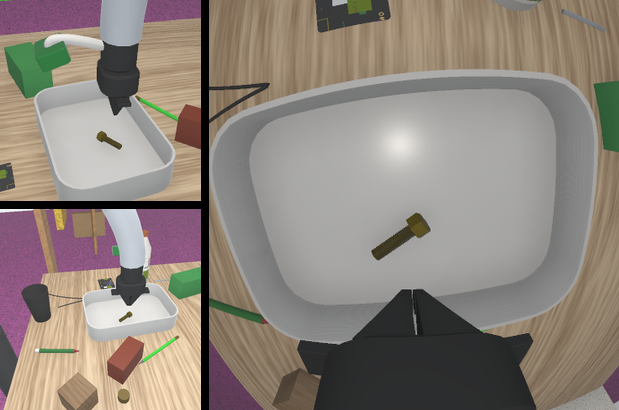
depth to the block at column 298, row 394: 200 mm.
true distance the pen at column 232, row 309 to the block at column 298, row 394: 131 mm.
the spot at column 566, row 261 camera range: 167 mm.
line length the tray at column 393, row 166 to the bolt at column 402, row 236: 50 mm.
depth of the tray at column 393, row 166: 165 mm.
direct distance the spot at column 228, row 127–the spot at column 394, row 53: 119 mm.
